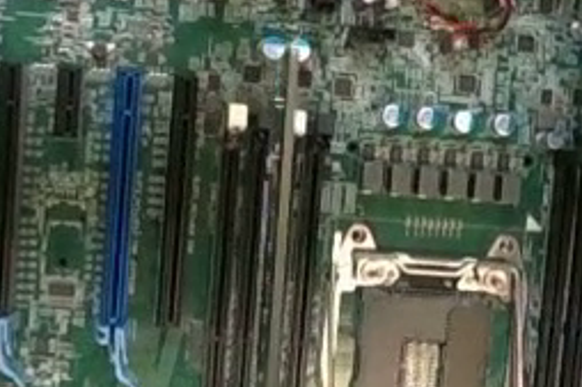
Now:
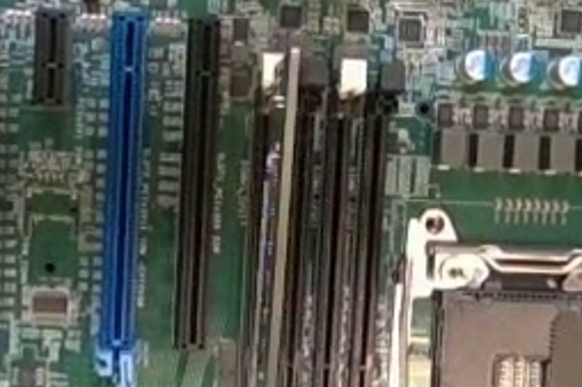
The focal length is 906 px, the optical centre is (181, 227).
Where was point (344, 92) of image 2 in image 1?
[290, 134]
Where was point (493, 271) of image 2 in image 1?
[403, 273]
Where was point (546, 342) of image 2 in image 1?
[443, 329]
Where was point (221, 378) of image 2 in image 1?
[191, 350]
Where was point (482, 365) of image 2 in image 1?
[393, 345]
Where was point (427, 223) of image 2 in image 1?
[353, 234]
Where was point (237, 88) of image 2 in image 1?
[209, 127]
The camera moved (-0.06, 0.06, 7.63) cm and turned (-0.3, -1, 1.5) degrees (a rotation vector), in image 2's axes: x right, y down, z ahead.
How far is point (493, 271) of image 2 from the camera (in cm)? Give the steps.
Same point in image 1: (403, 273)
Lens distortion: small
Without the rotation = (403, 273) rotated by (0.3, 1, -1.5) degrees = (421, 262)
Parallax in x = 421 - 493 = -72 px
Pixels from centre = 421 - 181 = 240 px
Depth = (focal length * move right - pixels from centre * move ahead) / parallax = (906 * (-0.06) - 240 * 7.63) / (-72) = (-54.36 - 1831.2) / (-72) = -1885.56 / (-72) = 26.2 cm
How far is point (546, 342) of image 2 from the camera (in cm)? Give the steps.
Same point in image 1: (443, 329)
Lens distortion: small
Without the rotation = (443, 329) rotated by (0.3, 1, -1.5) degrees = (463, 318)
Parallax in x = 463 - 546 = -83 px
Pixels from centre = 463 - 181 = 282 px
Depth = (focal length * move right - pixels from centre * move ahead) / parallax = (906 * (-0.06) - 282 * 7.63) / (-83) = (-54.36 - 2151.66) / (-83) = -2206.02 / (-83) = 26.6 cm
